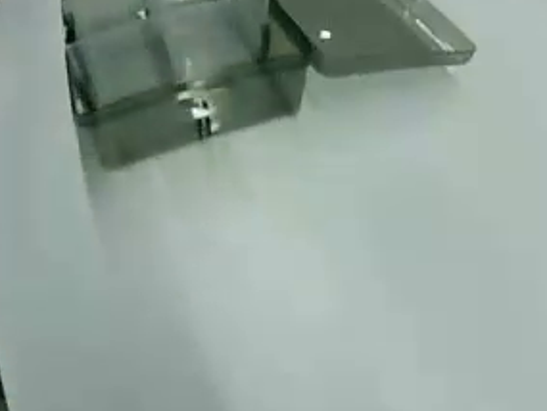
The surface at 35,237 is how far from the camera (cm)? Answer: about 19.4 cm
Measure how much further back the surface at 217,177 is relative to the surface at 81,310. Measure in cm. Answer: about 4.0 cm
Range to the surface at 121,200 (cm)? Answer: about 20.6 cm
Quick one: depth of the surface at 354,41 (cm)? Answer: about 23.7 cm
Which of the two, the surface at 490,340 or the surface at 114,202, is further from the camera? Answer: the surface at 114,202
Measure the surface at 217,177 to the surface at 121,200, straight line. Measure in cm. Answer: about 5.3 cm
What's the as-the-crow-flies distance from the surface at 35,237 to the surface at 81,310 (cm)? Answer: about 5.3 cm
